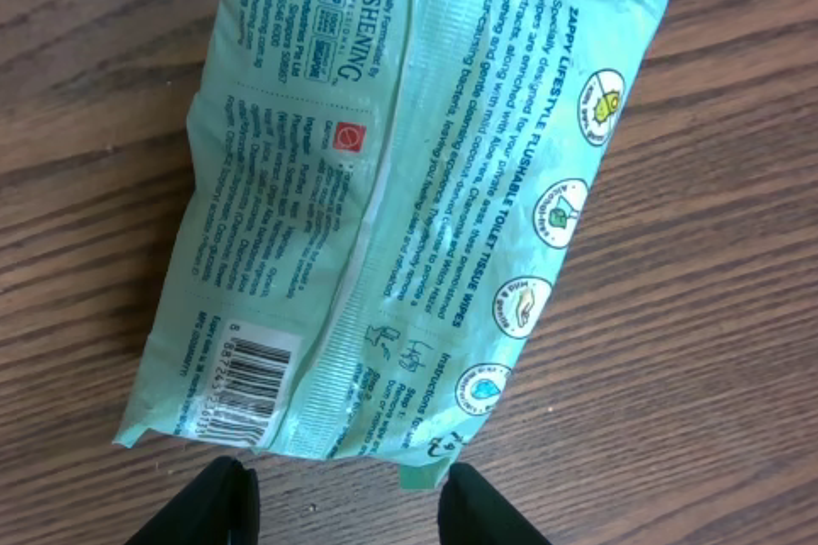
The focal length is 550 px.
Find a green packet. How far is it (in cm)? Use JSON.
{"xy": [404, 114], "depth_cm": 9.6}
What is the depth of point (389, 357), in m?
0.114
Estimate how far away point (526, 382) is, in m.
0.151
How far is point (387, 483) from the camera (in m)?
0.159
